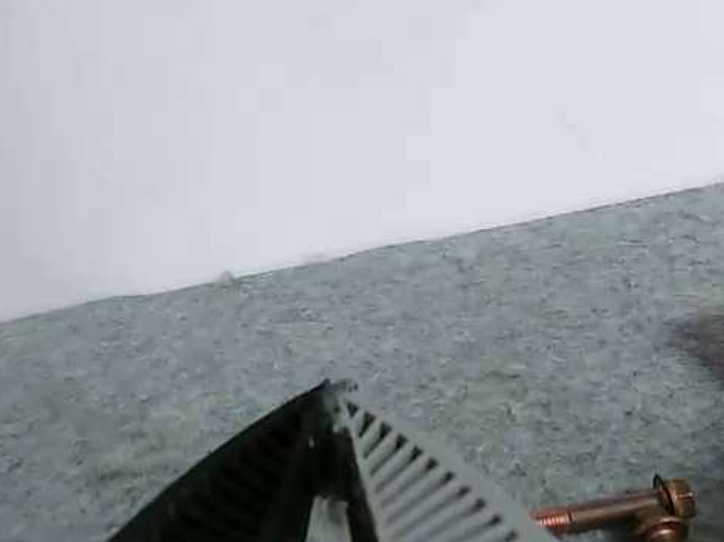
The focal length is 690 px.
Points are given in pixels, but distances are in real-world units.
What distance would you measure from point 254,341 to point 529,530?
31.4 cm

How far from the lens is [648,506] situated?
0.248 metres

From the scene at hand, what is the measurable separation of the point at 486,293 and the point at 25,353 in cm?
27.7

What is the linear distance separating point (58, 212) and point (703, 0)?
0.423 meters

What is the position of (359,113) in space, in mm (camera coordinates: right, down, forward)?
(-1, -98, 438)

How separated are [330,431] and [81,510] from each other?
8.64 inches

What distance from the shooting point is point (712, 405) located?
304 millimetres

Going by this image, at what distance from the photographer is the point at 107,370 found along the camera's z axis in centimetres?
38.5

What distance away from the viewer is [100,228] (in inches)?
17.31

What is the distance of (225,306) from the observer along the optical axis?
1.419 ft

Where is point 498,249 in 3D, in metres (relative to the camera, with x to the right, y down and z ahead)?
(0.090, -0.014, 0.453)

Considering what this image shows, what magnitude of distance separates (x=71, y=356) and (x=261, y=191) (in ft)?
0.505

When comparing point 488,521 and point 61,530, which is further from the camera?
point 61,530

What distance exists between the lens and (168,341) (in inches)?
15.86

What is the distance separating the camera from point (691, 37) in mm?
455

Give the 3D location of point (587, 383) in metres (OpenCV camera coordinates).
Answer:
(0.107, 0.054, 0.327)

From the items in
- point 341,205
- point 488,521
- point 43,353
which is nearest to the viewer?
point 488,521

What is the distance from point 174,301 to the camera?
0.443m

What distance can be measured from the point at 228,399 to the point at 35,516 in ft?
0.330

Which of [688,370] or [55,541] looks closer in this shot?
[55,541]

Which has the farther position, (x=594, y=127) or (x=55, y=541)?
(x=594, y=127)

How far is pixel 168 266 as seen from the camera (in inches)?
18.08

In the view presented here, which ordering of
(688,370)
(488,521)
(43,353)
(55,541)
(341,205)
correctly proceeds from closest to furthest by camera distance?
(488,521) < (55,541) < (688,370) < (43,353) < (341,205)
